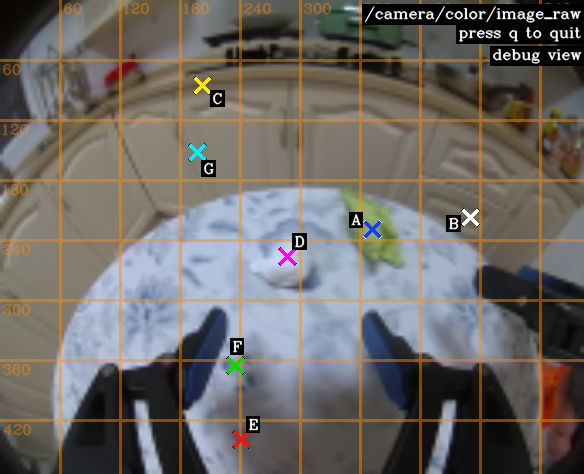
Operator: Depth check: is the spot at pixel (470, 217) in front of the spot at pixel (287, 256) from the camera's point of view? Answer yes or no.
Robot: No
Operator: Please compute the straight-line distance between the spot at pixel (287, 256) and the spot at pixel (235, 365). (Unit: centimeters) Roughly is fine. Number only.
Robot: 9
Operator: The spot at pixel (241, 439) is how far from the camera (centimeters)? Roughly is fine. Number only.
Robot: 12
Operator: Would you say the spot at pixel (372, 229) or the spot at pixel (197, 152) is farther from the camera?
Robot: spot at pixel (197, 152)
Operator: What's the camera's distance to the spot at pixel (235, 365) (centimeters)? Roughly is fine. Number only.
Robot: 16
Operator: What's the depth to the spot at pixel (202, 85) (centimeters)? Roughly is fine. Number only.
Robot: 51
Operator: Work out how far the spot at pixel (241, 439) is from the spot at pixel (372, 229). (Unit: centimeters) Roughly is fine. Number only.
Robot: 20
